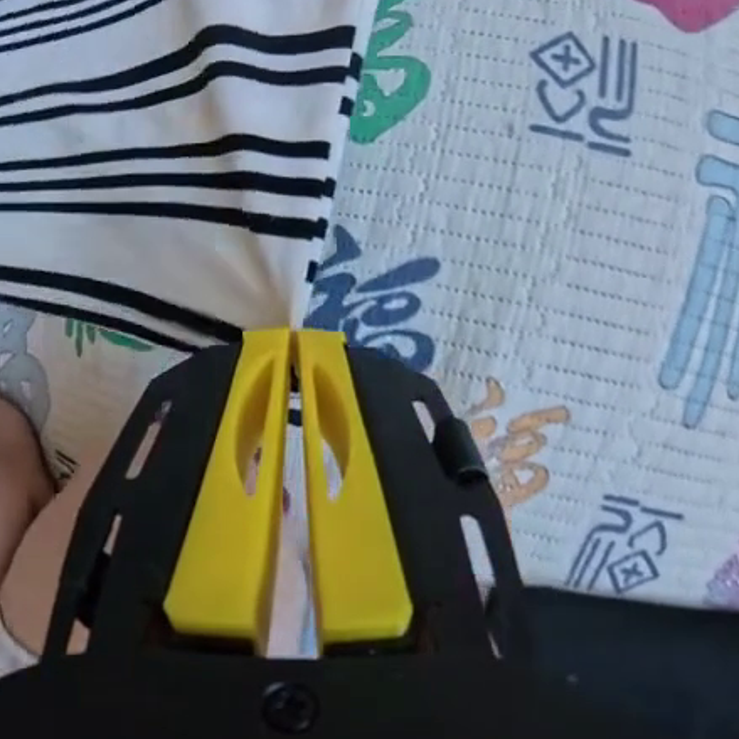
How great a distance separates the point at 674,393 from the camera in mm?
213

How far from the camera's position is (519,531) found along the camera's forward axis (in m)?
0.242

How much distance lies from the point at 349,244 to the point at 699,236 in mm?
175

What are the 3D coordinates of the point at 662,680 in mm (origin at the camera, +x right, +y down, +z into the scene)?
(185, 187, 227)

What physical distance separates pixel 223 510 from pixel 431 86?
21.8cm

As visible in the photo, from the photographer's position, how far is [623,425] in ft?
0.724

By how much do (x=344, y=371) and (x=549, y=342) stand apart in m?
0.148

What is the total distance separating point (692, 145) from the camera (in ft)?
0.622

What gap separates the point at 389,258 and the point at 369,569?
0.183 meters

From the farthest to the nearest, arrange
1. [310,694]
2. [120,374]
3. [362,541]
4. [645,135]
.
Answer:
1. [120,374]
2. [645,135]
3. [362,541]
4. [310,694]

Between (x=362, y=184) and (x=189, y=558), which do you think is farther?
(x=362, y=184)

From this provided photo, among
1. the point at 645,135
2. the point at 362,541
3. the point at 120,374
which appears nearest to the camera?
the point at 362,541

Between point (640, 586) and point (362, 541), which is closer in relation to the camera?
point (362, 541)

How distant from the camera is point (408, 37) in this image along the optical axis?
20.5 centimetres

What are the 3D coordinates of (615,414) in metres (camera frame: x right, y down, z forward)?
(0.122, 0.023, 0.220)

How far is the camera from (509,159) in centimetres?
20.9

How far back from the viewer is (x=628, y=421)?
220 mm

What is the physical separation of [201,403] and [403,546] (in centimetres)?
4.8

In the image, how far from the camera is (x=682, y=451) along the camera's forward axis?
21.7cm

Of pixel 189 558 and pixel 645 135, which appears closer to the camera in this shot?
pixel 189 558

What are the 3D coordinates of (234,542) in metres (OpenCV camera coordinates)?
(-0.020, 0.027, 0.068)

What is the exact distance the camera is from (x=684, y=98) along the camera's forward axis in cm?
18.6

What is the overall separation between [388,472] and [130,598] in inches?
1.84
